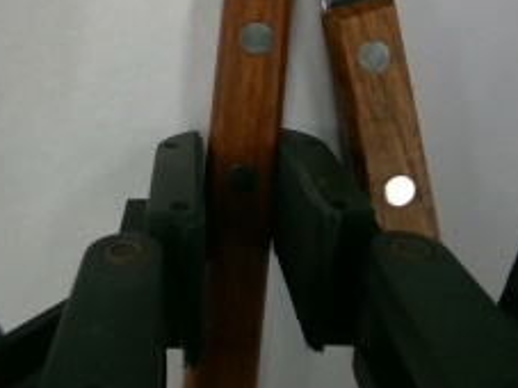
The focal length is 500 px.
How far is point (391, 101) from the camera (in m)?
0.100
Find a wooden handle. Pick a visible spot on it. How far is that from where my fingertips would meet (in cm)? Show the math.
Where the fingertips would meet: pixel (238, 170), depth ≈ 11.4 cm
Wooden handle: pixel (361, 30), depth ≈ 9.9 cm
Forward = object depth - fingertip depth = 9.9 - 11.4 = -1.5 cm
Right of the fingertips ≈ 2.3 cm
Down from the fingertips ≈ -2.9 cm
Distance = √(forward² + right² + down²) = √((-1.5)² + 2.3² + (-2.9)²) = 4.0 cm
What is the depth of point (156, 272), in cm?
6.2
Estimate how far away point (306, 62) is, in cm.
10.8
